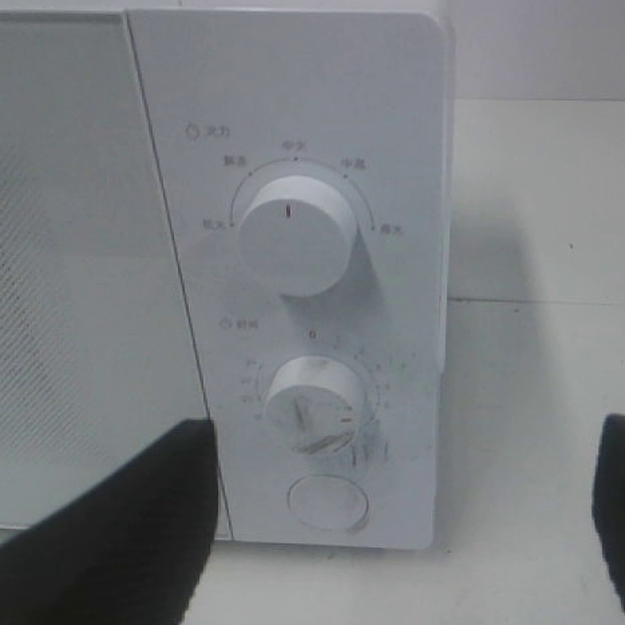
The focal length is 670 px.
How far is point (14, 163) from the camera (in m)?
0.223
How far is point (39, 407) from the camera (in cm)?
27.9
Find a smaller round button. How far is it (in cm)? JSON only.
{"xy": [328, 503], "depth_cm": 29.6}
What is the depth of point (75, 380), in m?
0.270
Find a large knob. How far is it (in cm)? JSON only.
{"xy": [297, 224], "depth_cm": 20.8}
